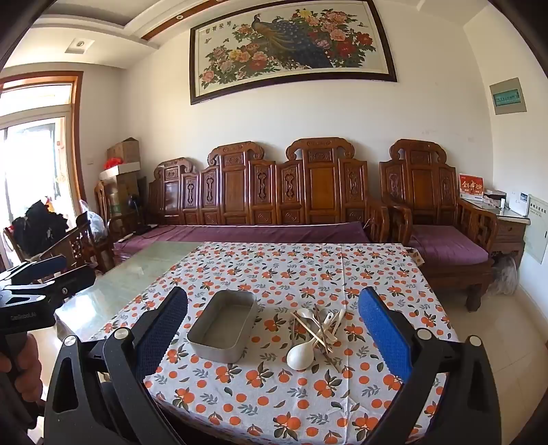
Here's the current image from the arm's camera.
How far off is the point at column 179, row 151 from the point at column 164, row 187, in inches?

16.0 inches

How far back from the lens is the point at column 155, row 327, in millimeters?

78 millimeters

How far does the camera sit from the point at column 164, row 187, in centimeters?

191.4 centimeters

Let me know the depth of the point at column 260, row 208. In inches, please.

64.9 inches

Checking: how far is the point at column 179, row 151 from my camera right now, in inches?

71.4 inches

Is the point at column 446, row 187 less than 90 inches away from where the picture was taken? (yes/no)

yes

